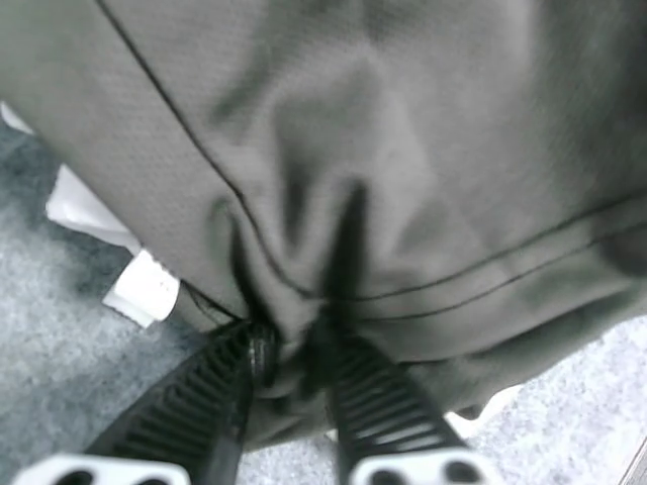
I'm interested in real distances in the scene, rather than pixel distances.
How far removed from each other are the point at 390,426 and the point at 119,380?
7.4cm

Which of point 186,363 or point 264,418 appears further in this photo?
point 264,418

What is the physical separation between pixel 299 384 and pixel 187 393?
0.118ft

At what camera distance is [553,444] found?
0.15 meters

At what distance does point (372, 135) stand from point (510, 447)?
11.4 centimetres

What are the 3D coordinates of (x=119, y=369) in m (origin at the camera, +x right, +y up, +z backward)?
(-0.052, -0.035, -0.121)

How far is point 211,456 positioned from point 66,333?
0.06m

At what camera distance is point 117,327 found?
12.1cm

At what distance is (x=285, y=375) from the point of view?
4.79 inches

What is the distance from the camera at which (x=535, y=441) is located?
15.4cm

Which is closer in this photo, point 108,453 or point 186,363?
point 108,453

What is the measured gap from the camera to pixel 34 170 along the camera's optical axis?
118mm

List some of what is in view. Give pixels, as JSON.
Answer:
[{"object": "grey shirt", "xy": [404, 153]}]

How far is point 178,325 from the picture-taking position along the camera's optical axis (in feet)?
0.41

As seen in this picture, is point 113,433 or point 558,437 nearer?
point 113,433

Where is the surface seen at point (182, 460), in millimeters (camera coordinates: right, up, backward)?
(-23, -38, -78)

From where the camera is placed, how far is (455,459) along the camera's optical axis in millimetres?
74

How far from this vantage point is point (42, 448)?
11.6 cm
